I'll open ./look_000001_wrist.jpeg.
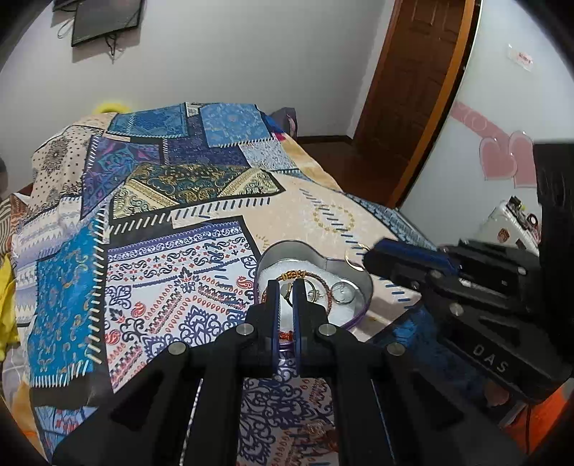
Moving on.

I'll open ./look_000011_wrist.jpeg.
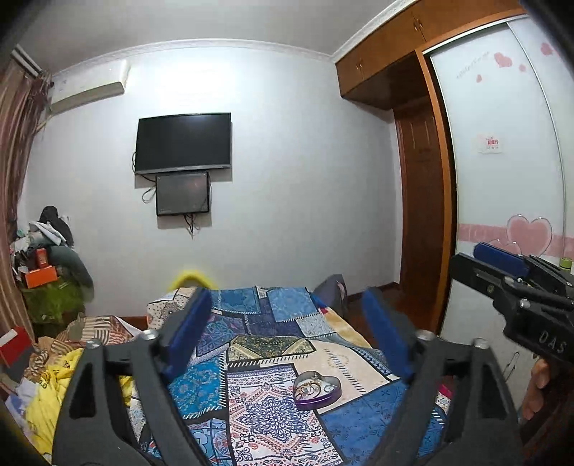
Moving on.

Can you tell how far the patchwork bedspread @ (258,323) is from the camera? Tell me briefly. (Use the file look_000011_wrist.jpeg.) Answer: Estimated at 85.2 centimetres.
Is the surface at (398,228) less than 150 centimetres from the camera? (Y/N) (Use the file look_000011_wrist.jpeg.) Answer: N
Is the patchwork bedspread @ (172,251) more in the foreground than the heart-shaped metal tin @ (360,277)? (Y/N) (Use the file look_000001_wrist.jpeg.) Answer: N
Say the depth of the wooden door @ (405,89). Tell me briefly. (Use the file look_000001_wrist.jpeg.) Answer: Roughly 132.9 centimetres.
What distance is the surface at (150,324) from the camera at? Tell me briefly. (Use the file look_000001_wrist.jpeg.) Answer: About 15.3 centimetres from the camera.
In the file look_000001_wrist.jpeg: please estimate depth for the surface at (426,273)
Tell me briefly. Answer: About 10.1 centimetres.
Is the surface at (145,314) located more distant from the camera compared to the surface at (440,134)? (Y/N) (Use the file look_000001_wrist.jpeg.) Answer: N
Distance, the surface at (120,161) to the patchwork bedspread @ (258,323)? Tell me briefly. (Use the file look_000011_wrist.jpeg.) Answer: About 150.8 centimetres apart.
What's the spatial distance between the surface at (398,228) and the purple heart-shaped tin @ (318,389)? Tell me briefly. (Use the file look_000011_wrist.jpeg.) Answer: They're about 216.5 centimetres apart.
